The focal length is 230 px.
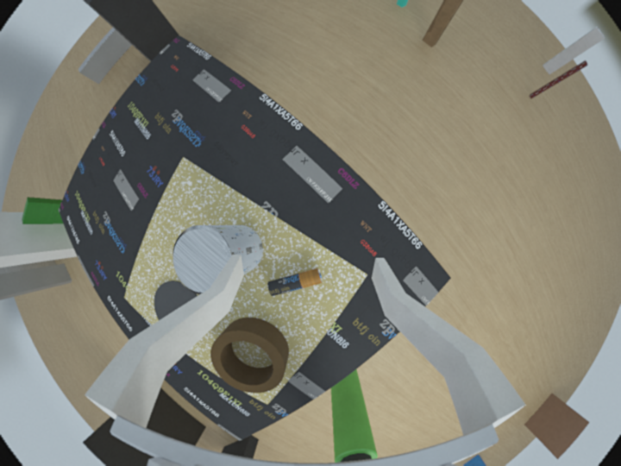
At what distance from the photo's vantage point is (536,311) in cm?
110.5

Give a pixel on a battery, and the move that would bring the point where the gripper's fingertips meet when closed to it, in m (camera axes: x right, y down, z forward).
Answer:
(294, 282), offset (-0.019, 0.047, 0.179)

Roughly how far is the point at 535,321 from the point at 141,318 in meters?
2.314

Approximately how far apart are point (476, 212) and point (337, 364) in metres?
1.275

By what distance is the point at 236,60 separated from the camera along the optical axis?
1.137 metres

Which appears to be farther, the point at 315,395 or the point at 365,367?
the point at 365,367

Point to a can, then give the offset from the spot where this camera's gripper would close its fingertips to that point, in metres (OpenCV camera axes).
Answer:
(212, 253), offset (-0.085, 0.001, 0.079)

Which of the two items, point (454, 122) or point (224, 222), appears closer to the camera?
point (224, 222)

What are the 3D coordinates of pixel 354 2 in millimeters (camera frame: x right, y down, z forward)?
(335, -1740, 1085)

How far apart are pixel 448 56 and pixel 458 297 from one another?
163.2 centimetres

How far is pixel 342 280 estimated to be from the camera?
0.308 m

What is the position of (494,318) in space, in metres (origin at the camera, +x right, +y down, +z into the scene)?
(1.240, 0.578, 1.124)

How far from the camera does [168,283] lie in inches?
12.41

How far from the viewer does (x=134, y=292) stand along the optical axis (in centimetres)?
32.4

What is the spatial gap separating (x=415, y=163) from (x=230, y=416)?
4.256 feet

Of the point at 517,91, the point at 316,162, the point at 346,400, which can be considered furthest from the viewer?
the point at 517,91

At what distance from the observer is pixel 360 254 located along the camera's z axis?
30.7 centimetres

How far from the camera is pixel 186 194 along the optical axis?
0.313 meters

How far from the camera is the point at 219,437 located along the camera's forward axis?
4.051ft
